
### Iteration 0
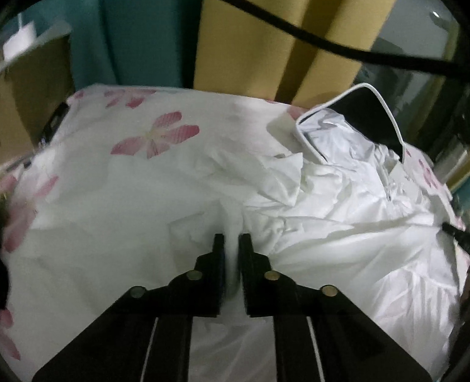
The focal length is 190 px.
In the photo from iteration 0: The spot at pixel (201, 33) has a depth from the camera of 0.18 m.

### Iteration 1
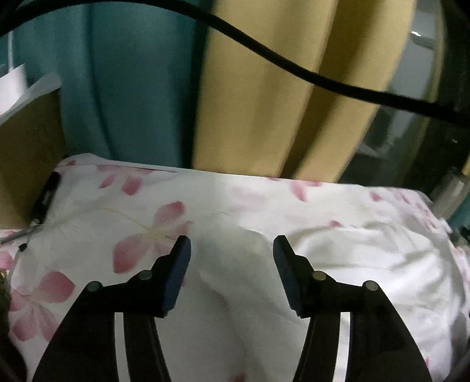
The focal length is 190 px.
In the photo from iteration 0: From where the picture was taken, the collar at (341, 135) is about 0.25 m away.
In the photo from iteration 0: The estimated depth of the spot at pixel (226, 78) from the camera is 0.24 m.
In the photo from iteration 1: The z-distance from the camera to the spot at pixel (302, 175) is 0.29 m.
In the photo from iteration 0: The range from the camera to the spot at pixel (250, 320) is 0.09 m.
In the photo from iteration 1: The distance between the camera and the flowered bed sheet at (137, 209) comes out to 0.19 m.
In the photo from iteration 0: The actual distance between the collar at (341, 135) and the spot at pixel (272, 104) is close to 0.12 m.
